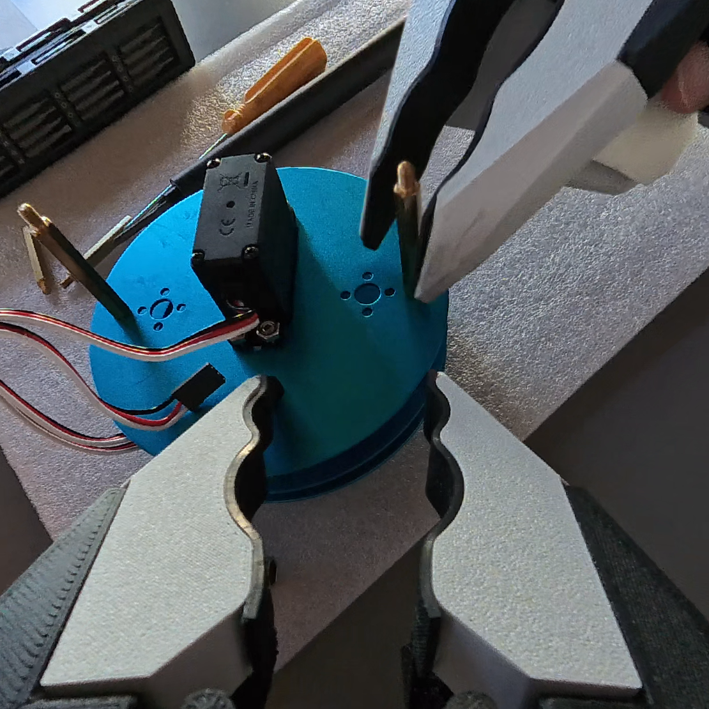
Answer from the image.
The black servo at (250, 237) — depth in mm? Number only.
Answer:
145
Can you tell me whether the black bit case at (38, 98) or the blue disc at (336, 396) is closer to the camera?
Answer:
blue disc
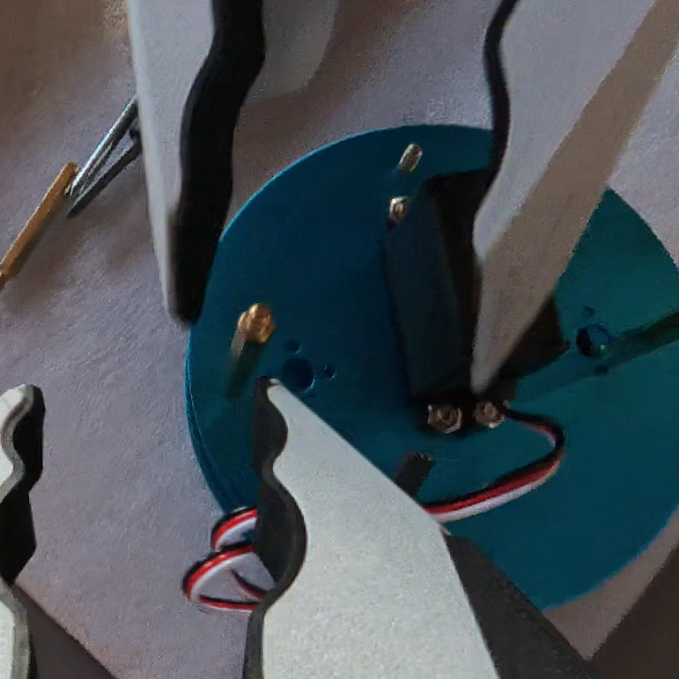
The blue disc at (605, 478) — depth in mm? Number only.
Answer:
180
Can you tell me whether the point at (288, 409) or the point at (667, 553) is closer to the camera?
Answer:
point at (288, 409)
